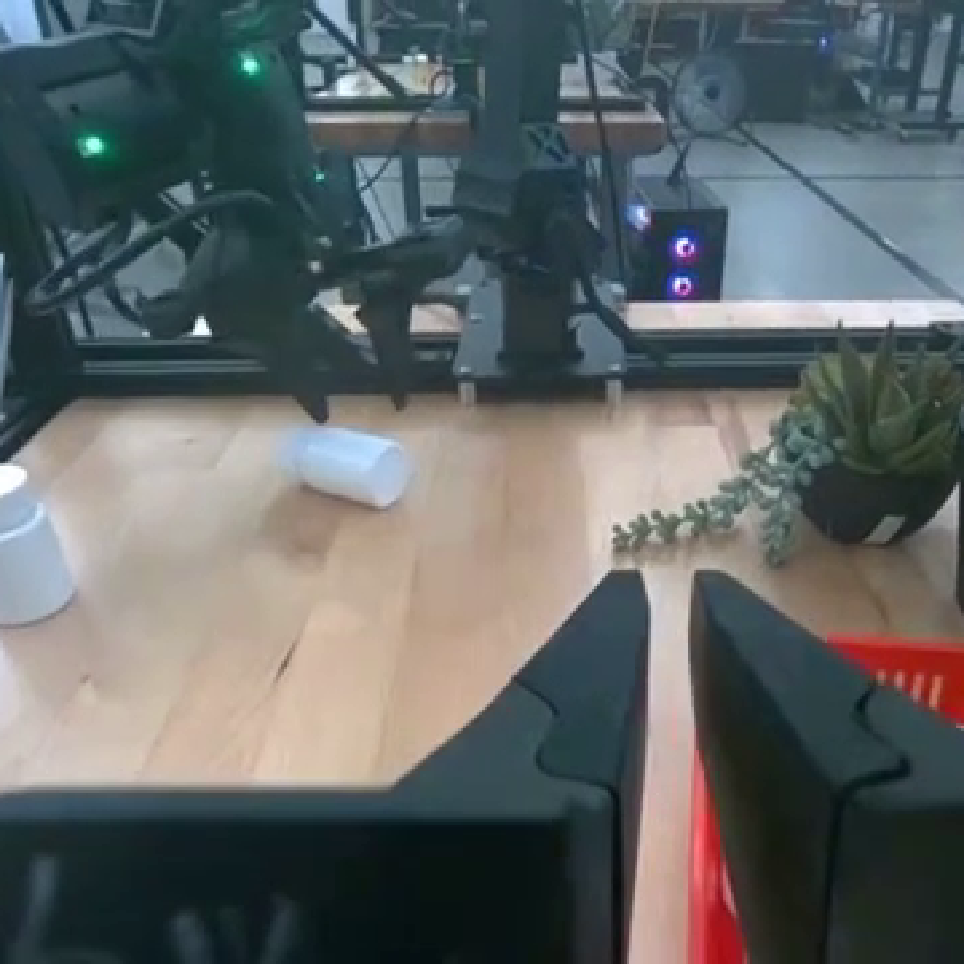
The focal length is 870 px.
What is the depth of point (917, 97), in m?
4.744
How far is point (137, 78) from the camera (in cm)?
38.1
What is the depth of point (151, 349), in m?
0.667
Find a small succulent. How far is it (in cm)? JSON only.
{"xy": [874, 405], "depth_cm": 43.3}
